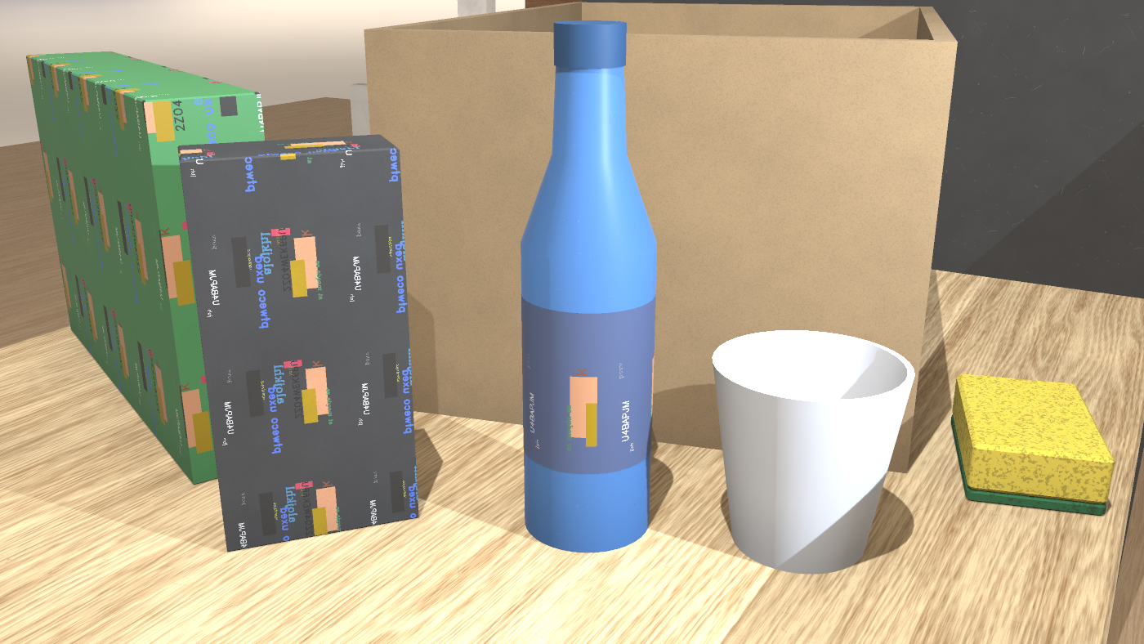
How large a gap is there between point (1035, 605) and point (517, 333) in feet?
0.96

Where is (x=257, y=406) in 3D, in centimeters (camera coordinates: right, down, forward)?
(-13.8, 3.7, 46.2)

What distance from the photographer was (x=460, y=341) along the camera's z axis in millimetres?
604

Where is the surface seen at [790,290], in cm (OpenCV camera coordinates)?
(11.2, -1.6, 53.9)

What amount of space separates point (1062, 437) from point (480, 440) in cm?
30.3

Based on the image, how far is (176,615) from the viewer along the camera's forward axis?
0.43 m

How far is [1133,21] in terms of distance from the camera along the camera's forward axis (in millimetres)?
1048

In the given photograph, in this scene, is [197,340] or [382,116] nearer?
[197,340]

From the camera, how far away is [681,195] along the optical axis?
0.54 meters

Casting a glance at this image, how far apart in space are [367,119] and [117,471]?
9.356 feet

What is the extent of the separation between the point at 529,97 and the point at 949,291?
1.514ft

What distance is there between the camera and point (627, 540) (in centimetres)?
48.3

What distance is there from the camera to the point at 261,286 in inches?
17.56

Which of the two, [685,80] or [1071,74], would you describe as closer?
[685,80]

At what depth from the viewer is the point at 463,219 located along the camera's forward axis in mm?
579

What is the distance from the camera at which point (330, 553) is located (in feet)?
1.57

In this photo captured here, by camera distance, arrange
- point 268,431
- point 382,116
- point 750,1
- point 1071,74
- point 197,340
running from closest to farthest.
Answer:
point 268,431
point 197,340
point 382,116
point 1071,74
point 750,1
